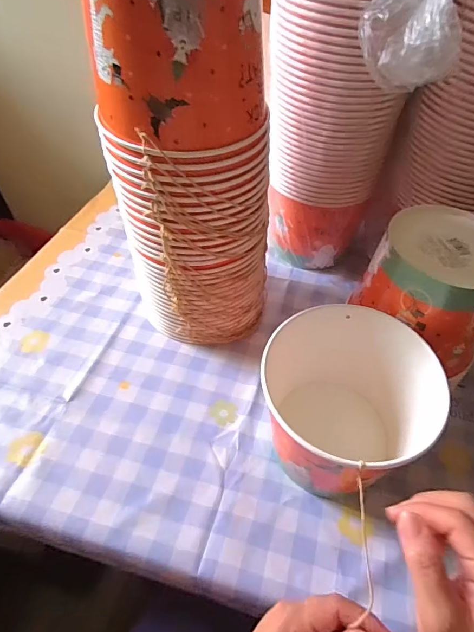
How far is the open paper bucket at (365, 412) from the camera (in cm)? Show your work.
Endpoints: (348, 304), (348, 494)
Actual span ≈ 19.5 cm
Span in the image = 494 - 304 = 190 px
Focal length ≈ 390 px
Distance from the camera = focal length × actual span / span in the image = 390 × 19.5 / 190 = 40.0 cm
